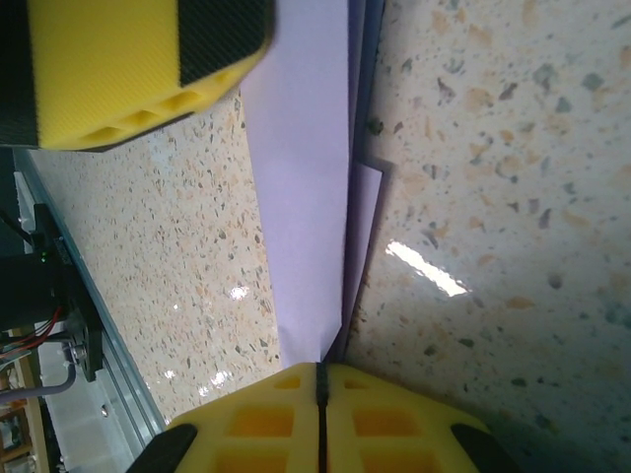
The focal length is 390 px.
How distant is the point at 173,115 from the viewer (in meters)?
0.10

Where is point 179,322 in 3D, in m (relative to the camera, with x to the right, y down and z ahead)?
(-0.060, 0.036, 0.170)

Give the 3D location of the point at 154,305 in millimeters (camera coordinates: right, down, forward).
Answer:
(-81, 33, 191)

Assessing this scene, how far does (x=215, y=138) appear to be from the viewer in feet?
0.40

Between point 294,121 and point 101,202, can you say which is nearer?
point 294,121

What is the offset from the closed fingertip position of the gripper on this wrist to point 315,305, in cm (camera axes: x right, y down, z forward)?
(-0.2, -1.9, 0.1)

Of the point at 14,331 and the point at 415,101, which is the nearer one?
the point at 415,101

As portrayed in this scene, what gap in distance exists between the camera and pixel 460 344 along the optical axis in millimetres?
69

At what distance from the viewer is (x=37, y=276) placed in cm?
32.2

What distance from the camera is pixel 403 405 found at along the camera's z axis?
0.226 feet

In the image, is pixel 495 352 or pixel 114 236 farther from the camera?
pixel 114 236

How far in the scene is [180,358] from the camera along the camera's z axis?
0.17 meters

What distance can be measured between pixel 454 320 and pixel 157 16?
0.278 feet

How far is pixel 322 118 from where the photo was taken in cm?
8.2

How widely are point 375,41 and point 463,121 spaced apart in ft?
0.08

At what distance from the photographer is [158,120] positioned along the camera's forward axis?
10.3 centimetres

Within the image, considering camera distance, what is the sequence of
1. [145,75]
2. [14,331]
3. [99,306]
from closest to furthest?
[145,75] → [99,306] → [14,331]

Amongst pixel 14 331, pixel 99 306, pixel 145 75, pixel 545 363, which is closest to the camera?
pixel 545 363

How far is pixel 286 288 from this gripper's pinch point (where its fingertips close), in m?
0.03

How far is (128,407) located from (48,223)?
0.21 meters

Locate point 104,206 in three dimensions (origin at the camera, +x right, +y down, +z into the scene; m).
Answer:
(-0.129, -0.021, 0.233)

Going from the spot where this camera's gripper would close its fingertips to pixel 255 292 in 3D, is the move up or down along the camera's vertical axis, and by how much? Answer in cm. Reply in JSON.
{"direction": "up", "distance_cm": 1.9}

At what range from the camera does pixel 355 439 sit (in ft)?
0.19

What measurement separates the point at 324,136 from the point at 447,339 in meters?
0.05

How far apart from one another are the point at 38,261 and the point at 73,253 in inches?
1.20

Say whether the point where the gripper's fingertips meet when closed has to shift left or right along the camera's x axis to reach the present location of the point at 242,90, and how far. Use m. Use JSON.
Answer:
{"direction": "left", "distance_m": 0.020}

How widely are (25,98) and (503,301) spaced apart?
0.348ft
